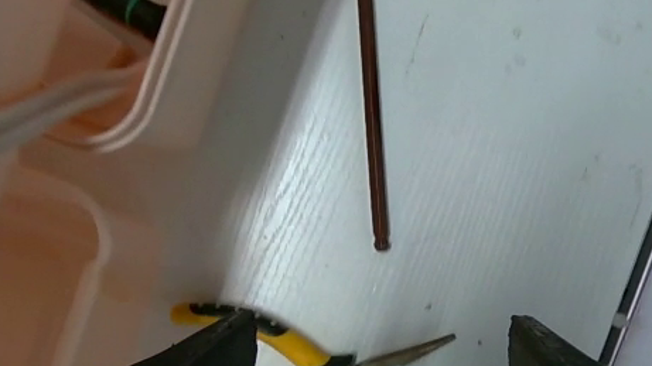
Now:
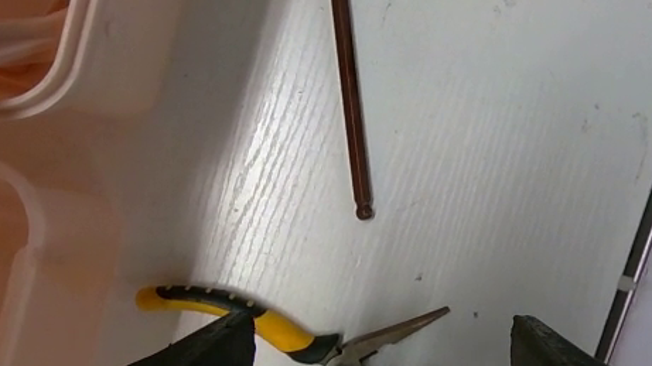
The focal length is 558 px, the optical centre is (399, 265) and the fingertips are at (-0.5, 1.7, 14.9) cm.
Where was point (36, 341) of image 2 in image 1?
[90, 347]
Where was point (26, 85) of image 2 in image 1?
[104, 123]
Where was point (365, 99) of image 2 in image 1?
[386, 142]
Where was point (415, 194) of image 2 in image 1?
[428, 230]
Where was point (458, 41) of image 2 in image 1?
[473, 95]
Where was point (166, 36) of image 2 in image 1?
[214, 80]
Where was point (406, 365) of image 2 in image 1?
out of view
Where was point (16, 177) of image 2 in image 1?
[90, 202]
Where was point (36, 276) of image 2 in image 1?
[98, 290]
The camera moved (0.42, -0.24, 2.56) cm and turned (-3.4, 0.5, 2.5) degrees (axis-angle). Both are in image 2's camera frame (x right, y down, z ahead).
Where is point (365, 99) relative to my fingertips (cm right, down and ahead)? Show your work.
Match in image 1: (386, 142)
Lens distortion: small, but the shift is too small to rely on once the turn is undone
Depth ≈ 27.0 cm
Right of the camera = (x − centre x) × depth ÷ focal length = (365 − 399) × 27.0 ÷ 558 = -1.6 cm
Down from the camera = (y − centre y) × depth ÷ focal length = (99 − 265) × 27.0 ÷ 558 = -8.0 cm
Offset = (right, down, depth) − fingertips = (-1.6, -8.0, 27.0) − (-0.5, 1.7, 14.9) = (-1.1, -9.7, 12.1) cm
Would closing now pinch that exact spot? no
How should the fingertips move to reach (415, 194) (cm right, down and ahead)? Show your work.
Match in image 1: (428, 230)
Lens distortion: small
Corrected for the turn = (428, 230) rotated by (3.4, -0.5, -2.5) degrees = (421, 195)
Shift in x = 421 − 415 = 6 px, too small to triangulate
Depth ≈ 27.6 cm
Right of the camera = (x − centre x) × depth ÷ focal length = (415 − 399) × 27.6 ÷ 558 = 0.8 cm
Down from the camera = (y − centre y) × depth ÷ focal length = (194 − 265) × 27.6 ÷ 558 = -3.5 cm
Offset = (right, down, depth) − fingertips = (0.8, -3.5, 27.6) − (-0.5, 1.7, 14.9) = (1.3, -5.2, 12.7) cm
Would closing now pinch that exact spot? no
